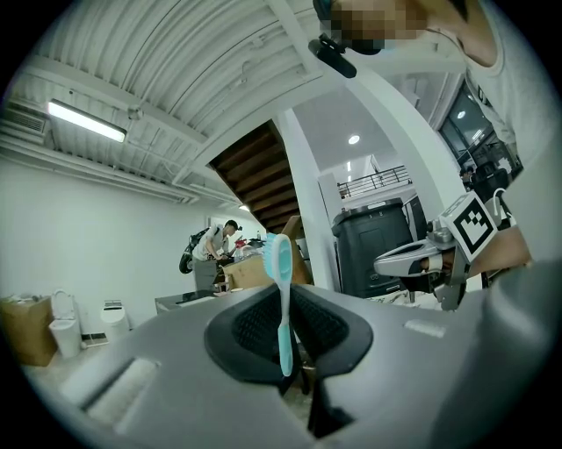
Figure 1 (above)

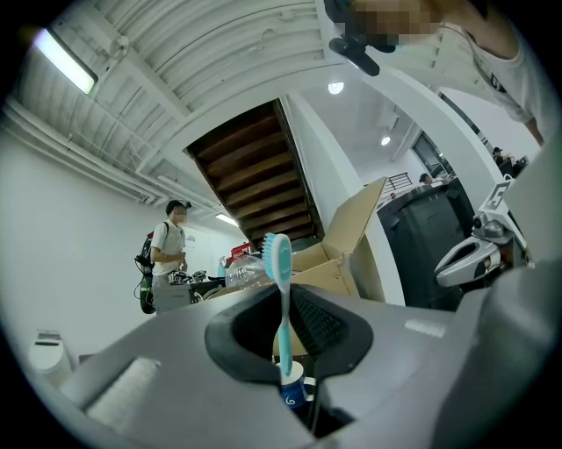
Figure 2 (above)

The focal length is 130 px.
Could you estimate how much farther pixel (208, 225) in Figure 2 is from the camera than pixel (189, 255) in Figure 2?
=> It's 0.81m farther away.
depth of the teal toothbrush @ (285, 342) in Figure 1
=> It's roughly 0.10m from the lens.
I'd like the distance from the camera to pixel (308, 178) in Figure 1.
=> Pixel (308, 178) in Figure 1 sits about 1.25m away.
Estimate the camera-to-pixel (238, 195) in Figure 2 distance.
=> 1.87m, roughly.
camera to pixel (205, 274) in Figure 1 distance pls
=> 1.34m, roughly.
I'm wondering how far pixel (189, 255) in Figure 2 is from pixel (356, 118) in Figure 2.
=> Around 6.40m.
